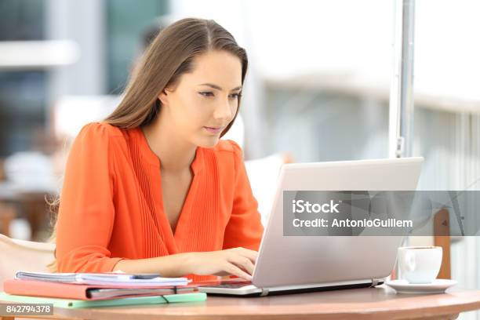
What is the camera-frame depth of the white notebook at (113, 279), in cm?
367.6
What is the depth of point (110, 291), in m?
3.68
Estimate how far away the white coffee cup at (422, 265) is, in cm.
388.2
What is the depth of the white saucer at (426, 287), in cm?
387.0
